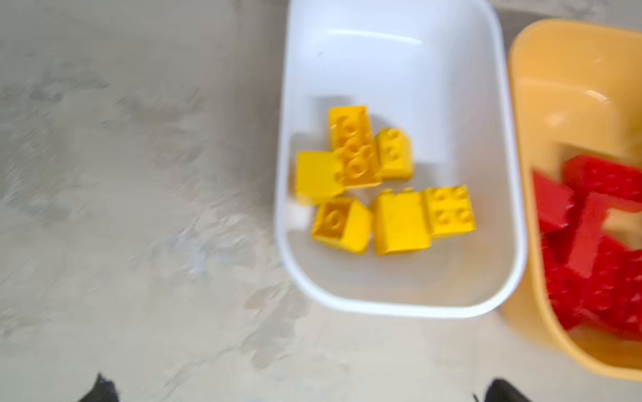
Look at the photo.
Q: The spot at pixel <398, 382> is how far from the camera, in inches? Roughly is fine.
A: 11 inches
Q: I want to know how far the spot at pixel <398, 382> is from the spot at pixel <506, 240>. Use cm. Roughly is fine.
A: 12 centimeters
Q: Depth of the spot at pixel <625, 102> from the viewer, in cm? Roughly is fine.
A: 35 centimeters
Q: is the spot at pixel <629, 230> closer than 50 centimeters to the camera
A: yep
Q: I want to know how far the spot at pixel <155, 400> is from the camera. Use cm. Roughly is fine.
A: 25 centimeters
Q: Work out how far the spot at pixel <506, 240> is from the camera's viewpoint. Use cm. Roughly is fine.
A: 25 centimeters
